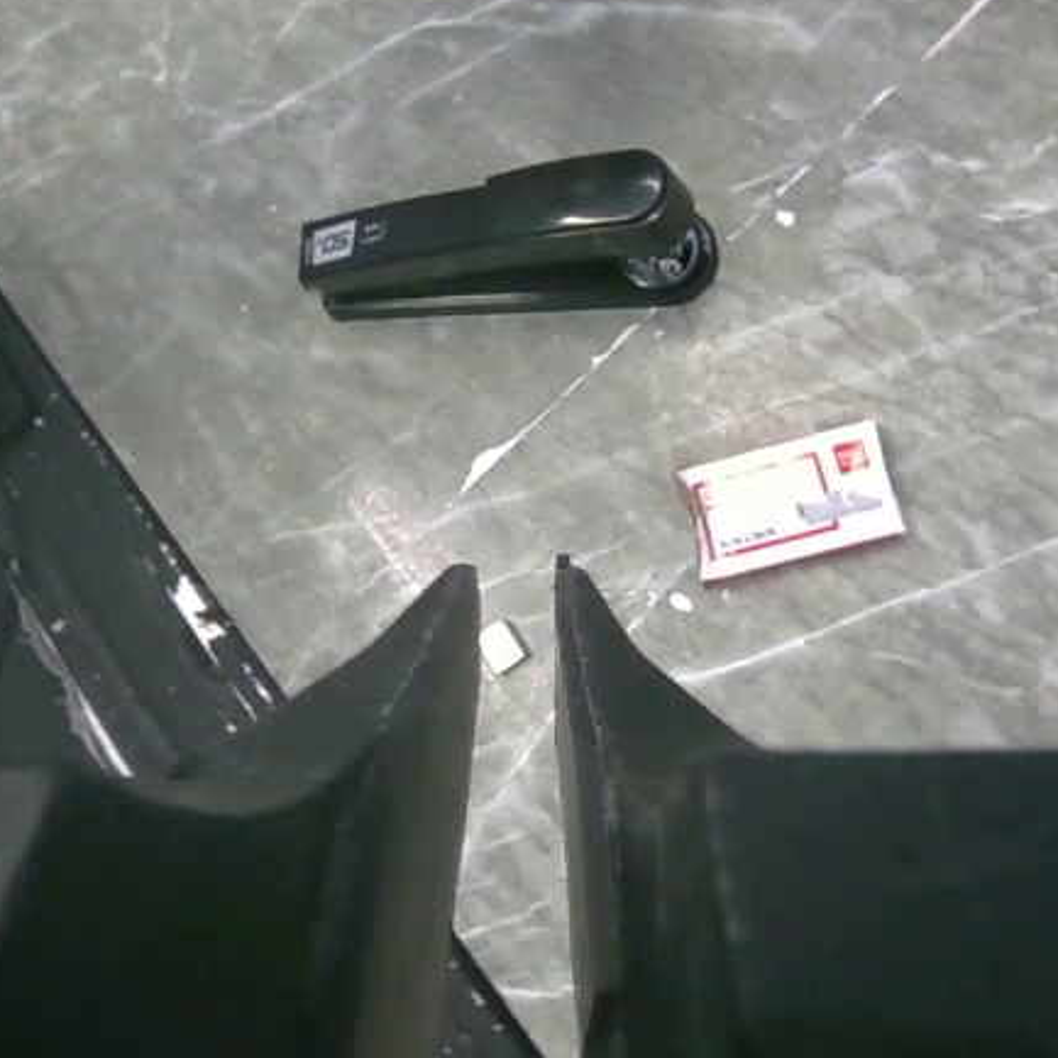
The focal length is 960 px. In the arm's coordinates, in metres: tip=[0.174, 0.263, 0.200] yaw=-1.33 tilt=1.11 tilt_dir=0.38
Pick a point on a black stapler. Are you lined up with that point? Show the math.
Black stapler: at (604, 228)
Spot straight below the gripper: (687, 636)
Error right in the picture ≈ -0.013 m
Error up in the picture ≈ 0.123 m
Picture right, in the arm's axes = (cos(yaw), sin(yaw)) = (cos(-1.33), sin(-1.33)) = (0.238, -0.971)
Picture up, in the arm's axes = (-sin(yaw), cos(yaw)) = (0.971, 0.238)
Move = error right · picture right + error up · picture up = -0.013 · (0.238, -0.971) + 0.123 · (0.971, 0.238) = (0.116, 0.042) m
New position = tip + move = (0.174, 0.263) + (0.116, 0.042) = (0.290, 0.305) m
Distance to move = √(0.116² + 0.042²) = 0.123 m
Lined up (within 0.02 m)? 0.123 ≥ 0.02, so no
